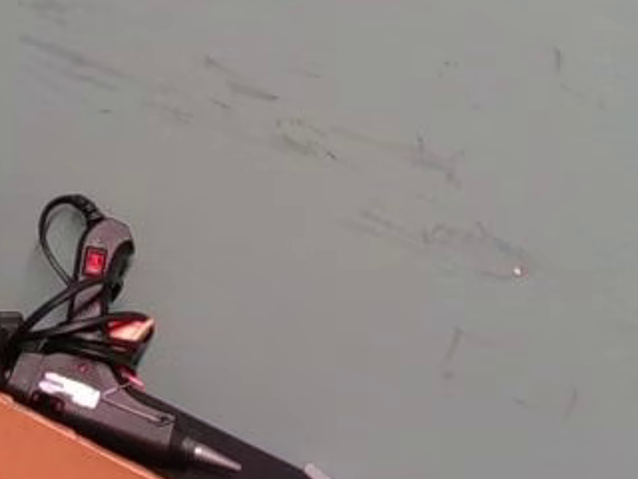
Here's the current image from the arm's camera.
I need to know if the spot at pixel <319, 402> is closer than 10 inches to the camera. (Y/N) N
i need the depth for the spot at pixel <327, 300>
Roughly is fine. The spot at pixel <327, 300> is at a depth of 16 inches.
Compute the depth of the spot at pixel <405, 128> in camera coordinates. Roughly is fine. In camera coordinates, the spot at pixel <405, 128> has a depth of 15 inches.
